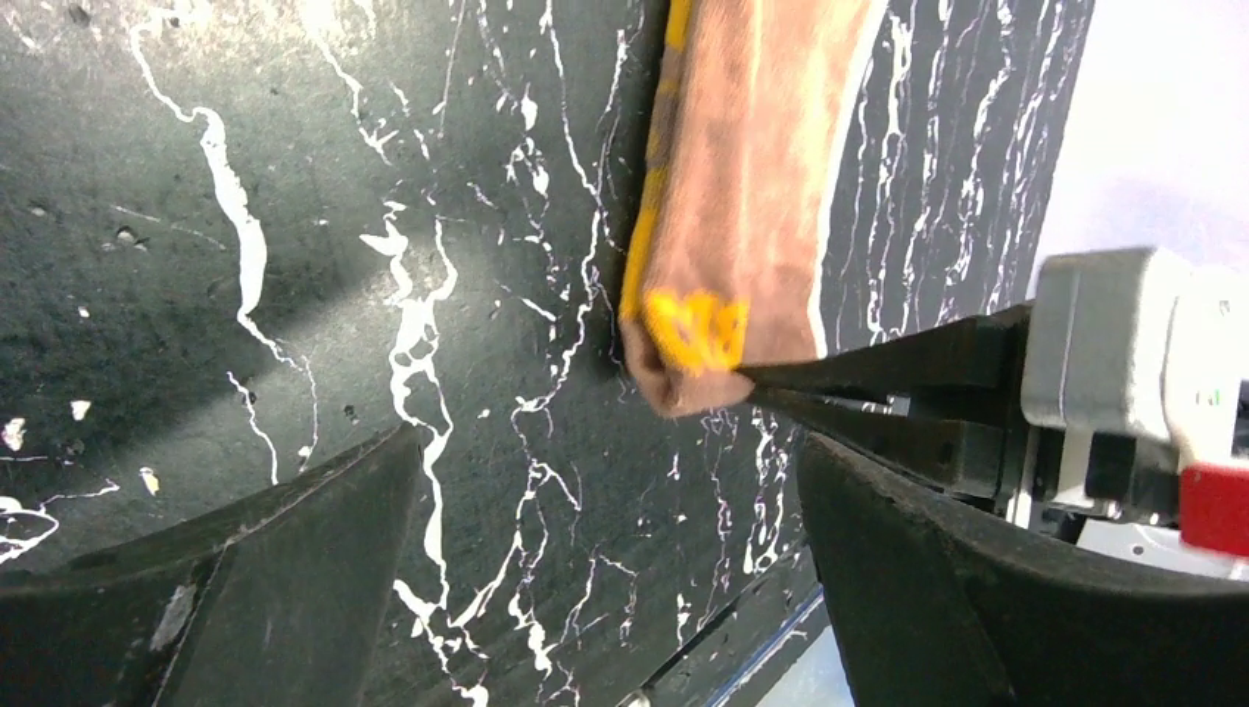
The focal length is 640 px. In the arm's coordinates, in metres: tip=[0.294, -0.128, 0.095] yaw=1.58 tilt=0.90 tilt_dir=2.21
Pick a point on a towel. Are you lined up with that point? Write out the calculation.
Towel: pixel (751, 192)
Going straight down, the gripper lands at: (428, 350)
Error right in the image ≈ 0.146 m
Error up in the image ≈ 0.036 m
Image right, in the arm's axes = (cos(yaw), sin(yaw)) = (cos(1.58), sin(1.58)) = (-0.009, 1.000)
Image up, in the arm's axes = (-sin(yaw), cos(yaw)) = (-1.000, -0.009)
Move = error right × image right + error up × image up = 0.146 × (-0.009, 1.000) + 0.036 × (-1.000, -0.009) = (-0.037, 0.146) m
New position = tip + move = (0.294, -0.128) + (-0.037, 0.146) = (0.257, 0.018) m
Distance to move = √((-0.037)² + 0.146²) = 0.151 m
Lined up (within 0.02 m)? 0.151 ≥ 0.02, so no
